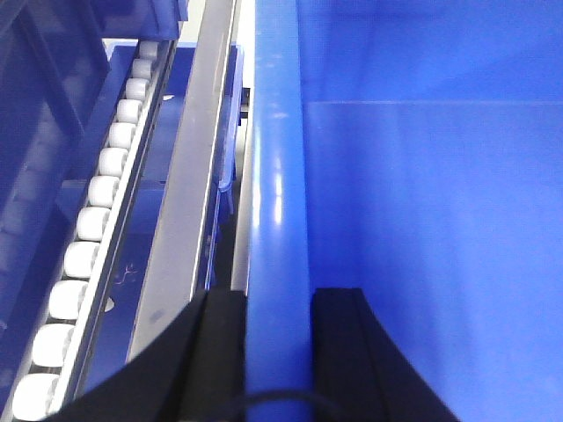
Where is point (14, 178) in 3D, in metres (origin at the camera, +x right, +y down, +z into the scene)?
(-0.188, -0.010, 0.322)

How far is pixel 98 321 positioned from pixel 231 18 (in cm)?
35.3

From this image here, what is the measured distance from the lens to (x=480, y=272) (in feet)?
0.904

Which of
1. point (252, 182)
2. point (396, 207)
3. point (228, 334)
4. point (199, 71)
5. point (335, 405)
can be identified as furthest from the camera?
point (199, 71)

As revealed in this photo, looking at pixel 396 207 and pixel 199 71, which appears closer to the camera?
pixel 396 207

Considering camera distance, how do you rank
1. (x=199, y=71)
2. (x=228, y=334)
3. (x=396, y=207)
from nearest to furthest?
(x=228, y=334), (x=396, y=207), (x=199, y=71)

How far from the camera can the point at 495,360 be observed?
0.829 feet

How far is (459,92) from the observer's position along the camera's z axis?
321 millimetres

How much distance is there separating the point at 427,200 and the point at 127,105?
34.0cm

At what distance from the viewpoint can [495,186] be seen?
300mm

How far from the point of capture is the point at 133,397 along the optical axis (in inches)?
2.76

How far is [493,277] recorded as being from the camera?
274mm

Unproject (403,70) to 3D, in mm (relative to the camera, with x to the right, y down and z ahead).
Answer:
(91, -84, 302)

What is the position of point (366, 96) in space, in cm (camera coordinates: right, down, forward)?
(7.1, -7.2, 32.8)

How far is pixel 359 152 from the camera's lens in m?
0.315

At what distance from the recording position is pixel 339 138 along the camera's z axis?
1.054 feet

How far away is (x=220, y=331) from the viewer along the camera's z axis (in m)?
0.095

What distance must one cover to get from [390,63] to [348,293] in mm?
228

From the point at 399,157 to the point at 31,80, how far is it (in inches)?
11.42

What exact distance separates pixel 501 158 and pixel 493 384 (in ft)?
0.492

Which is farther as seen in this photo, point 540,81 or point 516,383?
point 540,81

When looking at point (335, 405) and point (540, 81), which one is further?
point (540, 81)

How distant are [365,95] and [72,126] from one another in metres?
0.266
